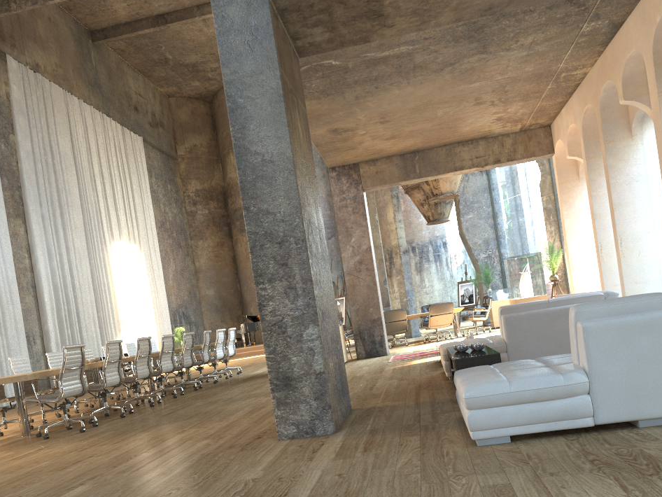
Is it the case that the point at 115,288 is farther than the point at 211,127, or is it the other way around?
the point at 211,127

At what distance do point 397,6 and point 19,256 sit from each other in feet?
42.2

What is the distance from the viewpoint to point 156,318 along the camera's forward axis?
21.6 m

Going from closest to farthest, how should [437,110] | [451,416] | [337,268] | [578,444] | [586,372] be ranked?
[578,444] → [586,372] → [451,416] → [437,110] → [337,268]

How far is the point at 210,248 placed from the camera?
27483 millimetres

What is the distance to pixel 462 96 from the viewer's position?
9.61 meters

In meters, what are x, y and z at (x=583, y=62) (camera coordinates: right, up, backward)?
(3.49, 2.53, -9.01)

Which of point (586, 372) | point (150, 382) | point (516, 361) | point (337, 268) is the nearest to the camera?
point (586, 372)

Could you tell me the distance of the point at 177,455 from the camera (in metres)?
4.50

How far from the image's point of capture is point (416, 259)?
2548cm

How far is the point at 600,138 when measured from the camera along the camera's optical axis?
9.21m

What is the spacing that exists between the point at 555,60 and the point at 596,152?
78.8 inches

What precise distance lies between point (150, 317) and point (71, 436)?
15.0 m

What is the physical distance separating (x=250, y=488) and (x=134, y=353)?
10.1 m

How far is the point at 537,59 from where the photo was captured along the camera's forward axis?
28.2 feet

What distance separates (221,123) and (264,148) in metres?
24.2

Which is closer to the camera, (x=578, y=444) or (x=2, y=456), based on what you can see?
(x=578, y=444)

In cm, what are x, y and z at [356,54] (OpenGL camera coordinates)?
(29, 222, -752)

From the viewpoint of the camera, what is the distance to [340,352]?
5.44 meters

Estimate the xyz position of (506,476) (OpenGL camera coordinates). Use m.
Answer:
(0.81, -1.05, -2.75)

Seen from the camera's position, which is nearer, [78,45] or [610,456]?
[610,456]

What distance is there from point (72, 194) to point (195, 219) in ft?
32.0

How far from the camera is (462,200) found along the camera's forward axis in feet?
60.8
